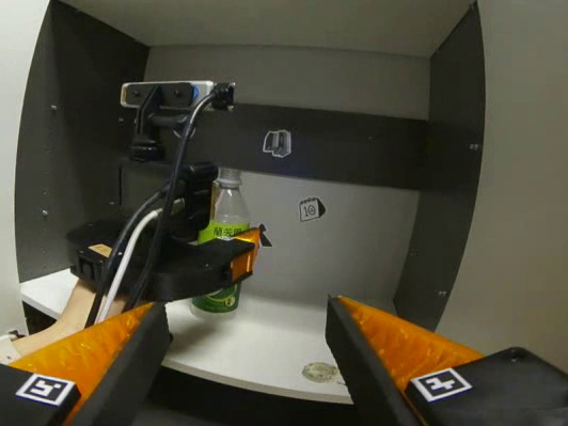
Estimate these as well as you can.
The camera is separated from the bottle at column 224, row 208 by 41.5 centimeters.
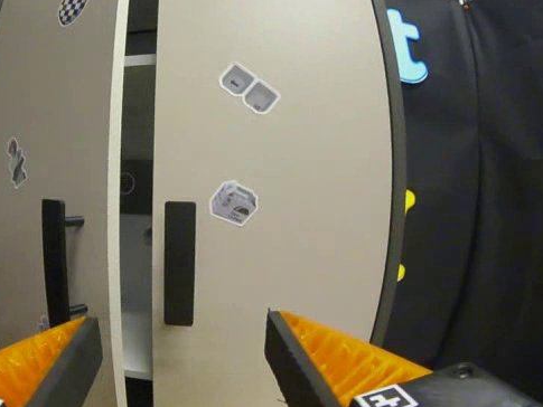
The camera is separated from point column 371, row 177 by 33.3 centimeters.
